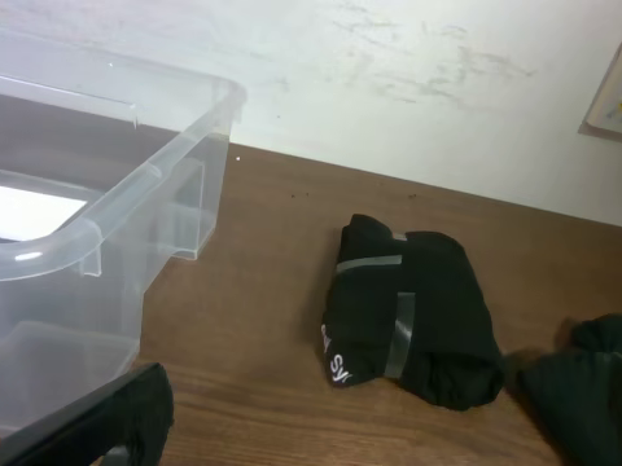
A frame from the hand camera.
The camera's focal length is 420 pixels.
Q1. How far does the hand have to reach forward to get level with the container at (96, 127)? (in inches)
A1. Around 12.7 in.

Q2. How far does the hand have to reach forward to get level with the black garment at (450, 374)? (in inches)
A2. Around 5.8 in.

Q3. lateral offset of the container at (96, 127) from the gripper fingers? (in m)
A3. Left 0.260 m.

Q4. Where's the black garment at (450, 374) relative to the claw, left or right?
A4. Right.

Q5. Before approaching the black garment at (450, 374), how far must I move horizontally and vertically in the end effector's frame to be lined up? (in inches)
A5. Right 2.1 in; down 5.4 in.

